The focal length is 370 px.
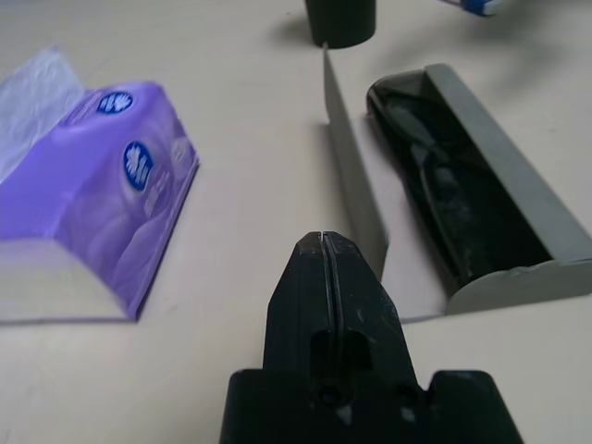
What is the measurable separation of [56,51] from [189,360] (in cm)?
18.1

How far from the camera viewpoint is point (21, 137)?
170 millimetres

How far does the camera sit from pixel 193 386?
0.469ft

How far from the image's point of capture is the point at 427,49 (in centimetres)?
29.2

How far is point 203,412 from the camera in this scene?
0.136 meters

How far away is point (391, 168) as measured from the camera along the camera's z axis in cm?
20.3

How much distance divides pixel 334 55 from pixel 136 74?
21.5 cm

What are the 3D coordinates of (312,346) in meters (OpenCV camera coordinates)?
(0.003, 0.026, 0.074)

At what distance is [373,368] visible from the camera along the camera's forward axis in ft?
0.226

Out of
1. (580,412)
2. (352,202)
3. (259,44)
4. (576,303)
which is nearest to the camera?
(580,412)

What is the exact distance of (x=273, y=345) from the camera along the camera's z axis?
0.076 m

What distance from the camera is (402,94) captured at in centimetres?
21.7

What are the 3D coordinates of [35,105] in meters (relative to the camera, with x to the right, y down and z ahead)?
(-0.134, -0.057, 0.184)

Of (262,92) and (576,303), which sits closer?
(576,303)

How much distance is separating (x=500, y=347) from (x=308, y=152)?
151 millimetres

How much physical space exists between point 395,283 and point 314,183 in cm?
8.1

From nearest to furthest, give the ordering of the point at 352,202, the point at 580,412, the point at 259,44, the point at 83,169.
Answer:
1. the point at 580,412
2. the point at 83,169
3. the point at 352,202
4. the point at 259,44

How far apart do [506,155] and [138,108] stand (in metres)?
0.179

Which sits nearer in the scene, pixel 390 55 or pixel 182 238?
pixel 182 238

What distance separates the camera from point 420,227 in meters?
0.172

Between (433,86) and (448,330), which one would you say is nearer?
(448,330)

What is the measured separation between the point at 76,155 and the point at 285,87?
181mm

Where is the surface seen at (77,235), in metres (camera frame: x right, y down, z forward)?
(-0.085, 0.006, 0.138)
